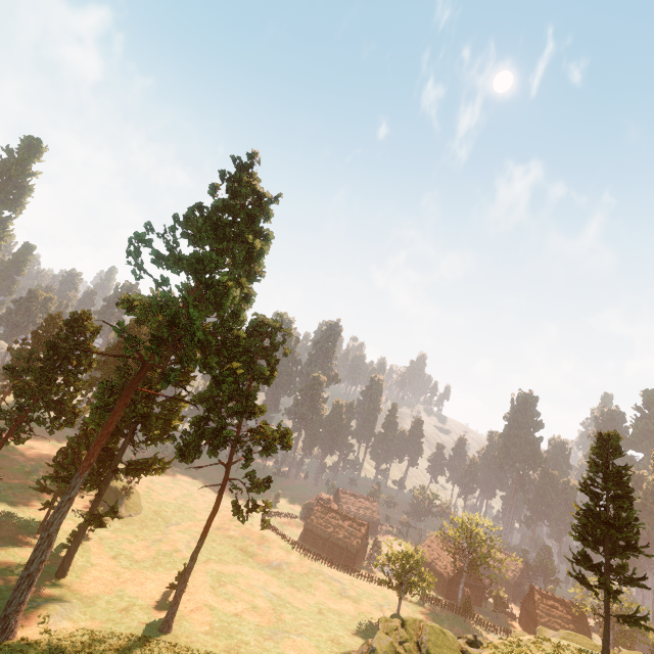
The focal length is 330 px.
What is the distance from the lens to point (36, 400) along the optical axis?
3544cm

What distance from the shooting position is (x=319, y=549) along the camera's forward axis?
68.3m

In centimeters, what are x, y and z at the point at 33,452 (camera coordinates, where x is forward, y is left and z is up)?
(6112, 5492, -2340)

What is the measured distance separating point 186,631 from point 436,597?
49649mm

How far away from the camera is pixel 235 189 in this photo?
32719mm

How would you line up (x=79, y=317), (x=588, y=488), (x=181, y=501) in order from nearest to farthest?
(x=588, y=488), (x=79, y=317), (x=181, y=501)

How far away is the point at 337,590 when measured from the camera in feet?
167

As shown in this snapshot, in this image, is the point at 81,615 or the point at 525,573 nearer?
the point at 81,615

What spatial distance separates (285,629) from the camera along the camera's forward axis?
115ft

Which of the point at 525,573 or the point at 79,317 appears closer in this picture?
the point at 79,317

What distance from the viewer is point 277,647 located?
30.6 m

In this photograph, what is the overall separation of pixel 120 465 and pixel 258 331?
6325 cm

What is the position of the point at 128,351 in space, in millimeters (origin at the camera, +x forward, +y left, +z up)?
(25359, 15414, -1862)

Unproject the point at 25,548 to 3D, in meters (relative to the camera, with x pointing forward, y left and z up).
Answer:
(34.50, 31.86, -23.34)

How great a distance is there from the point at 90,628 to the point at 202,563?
21.3 m

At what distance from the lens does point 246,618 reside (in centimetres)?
3581

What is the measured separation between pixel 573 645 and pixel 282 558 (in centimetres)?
4136

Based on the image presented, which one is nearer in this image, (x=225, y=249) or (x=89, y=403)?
(x=225, y=249)

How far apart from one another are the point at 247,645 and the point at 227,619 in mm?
5814

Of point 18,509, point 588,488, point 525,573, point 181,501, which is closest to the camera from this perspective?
point 588,488

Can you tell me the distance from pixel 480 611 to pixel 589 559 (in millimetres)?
52438

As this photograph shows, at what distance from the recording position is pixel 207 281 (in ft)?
90.3

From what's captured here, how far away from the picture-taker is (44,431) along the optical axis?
234 feet
